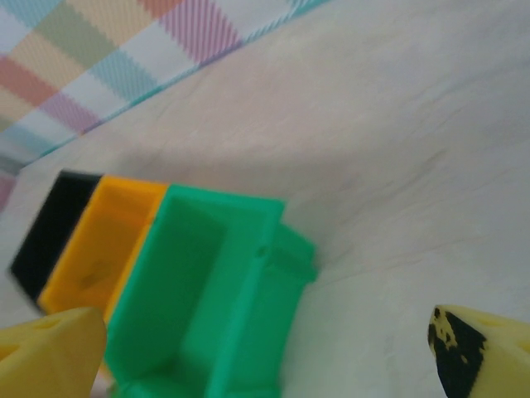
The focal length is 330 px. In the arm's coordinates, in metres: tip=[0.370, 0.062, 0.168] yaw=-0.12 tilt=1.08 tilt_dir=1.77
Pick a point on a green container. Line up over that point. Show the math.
Green container: pixel (199, 325)
Spot straight below the gripper: (389, 360)
Offset right in the picture ≈ -0.161 m
Offset up in the picture ≈ 0.036 m
Picture right, in the arm's axes = (cos(yaw), sin(yaw)) = (cos(-0.12), sin(-0.12)) = (0.993, -0.120)
Picture up, in the arm's axes = (-sin(yaw), cos(yaw)) = (0.120, 0.993)
Move = offset right × picture right + offset up × picture up = -0.161 × (0.993, -0.120) + 0.036 × (0.120, 0.993) = (-0.156, 0.055) m
New position = tip + move = (0.370, 0.062) + (-0.156, 0.055) = (0.214, 0.117) m
Length of the move = √((-0.156)² + 0.055²) = 0.165 m
Lined up before moving (within 0.02 m)? 0.165 ≥ 0.02, so no
